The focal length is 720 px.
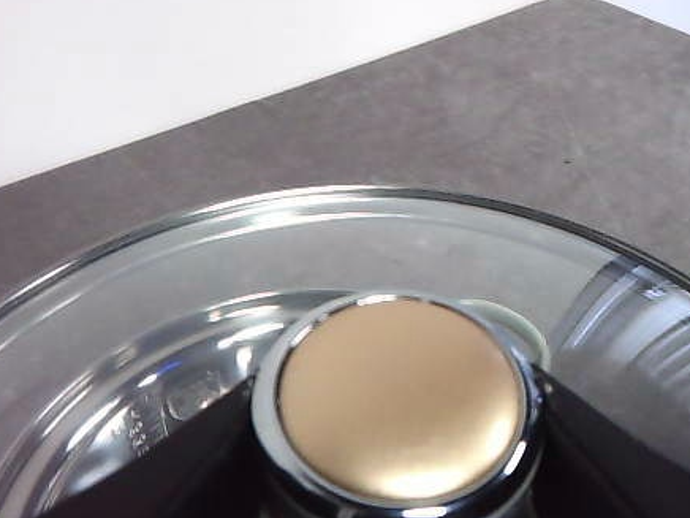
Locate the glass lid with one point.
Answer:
(181, 323)

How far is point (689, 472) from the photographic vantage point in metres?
0.089

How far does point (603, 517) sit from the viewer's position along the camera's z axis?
3.51 inches

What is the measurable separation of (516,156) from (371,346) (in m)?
0.636

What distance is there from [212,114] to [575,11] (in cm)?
54.5

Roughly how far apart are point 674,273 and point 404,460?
0.372 feet

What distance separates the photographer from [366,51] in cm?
86.9

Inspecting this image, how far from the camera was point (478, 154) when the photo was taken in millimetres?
714

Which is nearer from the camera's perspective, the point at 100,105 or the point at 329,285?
the point at 329,285

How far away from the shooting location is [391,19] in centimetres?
86.6

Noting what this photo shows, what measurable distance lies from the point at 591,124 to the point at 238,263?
0.649 meters

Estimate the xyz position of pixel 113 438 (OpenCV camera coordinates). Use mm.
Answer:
(-51, 40, 166)

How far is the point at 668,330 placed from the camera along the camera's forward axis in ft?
0.547

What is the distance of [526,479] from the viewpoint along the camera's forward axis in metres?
0.098

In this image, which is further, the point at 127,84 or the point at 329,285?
the point at 127,84

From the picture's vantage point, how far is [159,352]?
0.178 m

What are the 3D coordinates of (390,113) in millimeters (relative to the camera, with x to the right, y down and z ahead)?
(49, -159, 778)

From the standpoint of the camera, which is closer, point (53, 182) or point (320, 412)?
point (320, 412)
